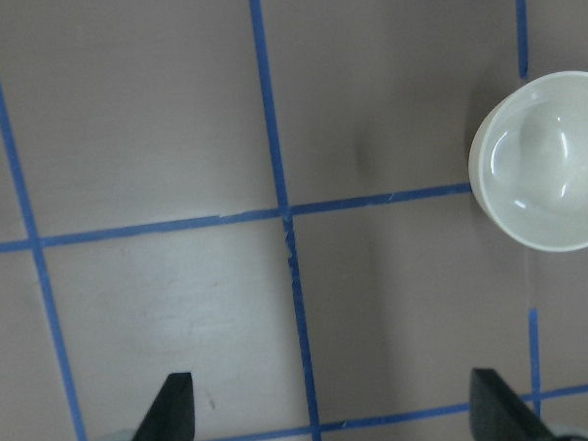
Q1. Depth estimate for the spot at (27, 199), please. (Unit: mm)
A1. 431 mm

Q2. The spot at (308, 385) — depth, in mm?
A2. 489 mm

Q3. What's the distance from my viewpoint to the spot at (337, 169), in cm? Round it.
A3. 44 cm

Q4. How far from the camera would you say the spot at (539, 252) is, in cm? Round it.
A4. 47 cm

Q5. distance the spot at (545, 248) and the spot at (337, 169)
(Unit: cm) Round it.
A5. 20 cm

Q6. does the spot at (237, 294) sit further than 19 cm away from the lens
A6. yep

